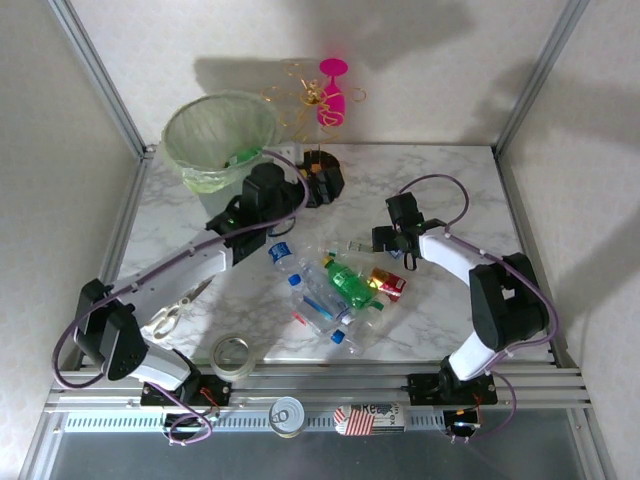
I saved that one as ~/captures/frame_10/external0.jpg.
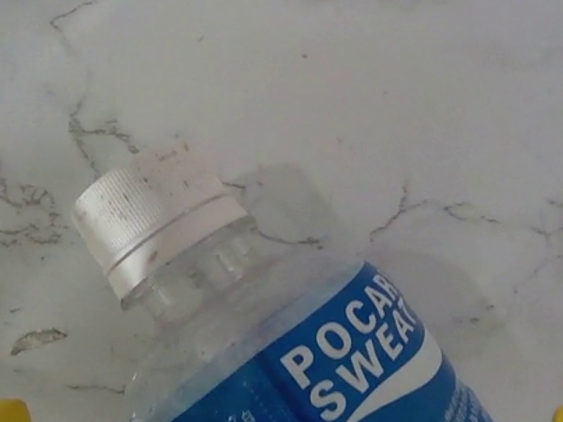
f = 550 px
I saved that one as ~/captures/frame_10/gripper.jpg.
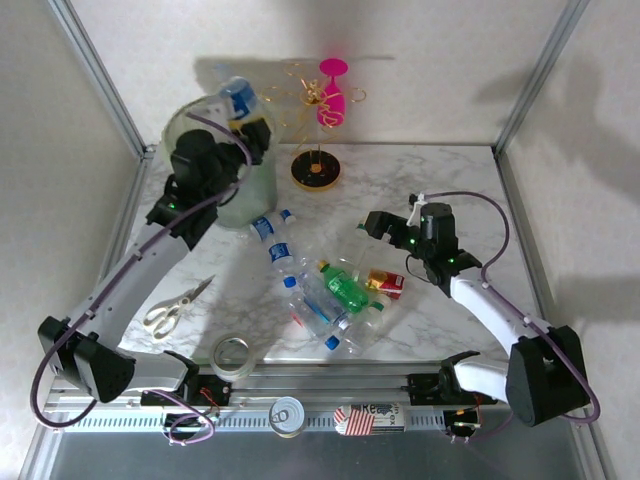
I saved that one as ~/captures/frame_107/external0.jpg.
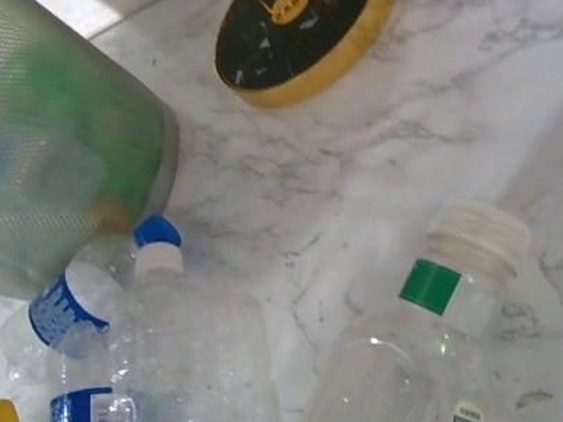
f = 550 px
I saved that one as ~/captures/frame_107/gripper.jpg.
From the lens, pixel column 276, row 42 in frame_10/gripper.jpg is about 6.1 inches away.
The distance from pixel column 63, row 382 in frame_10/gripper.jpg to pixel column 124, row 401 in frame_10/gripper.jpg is 0.7 inches.
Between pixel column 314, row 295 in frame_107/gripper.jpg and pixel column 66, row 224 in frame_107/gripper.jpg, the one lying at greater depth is pixel column 66, row 224 in frame_107/gripper.jpg.
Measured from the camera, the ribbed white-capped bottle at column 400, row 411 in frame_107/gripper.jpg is 7.8 inches away.
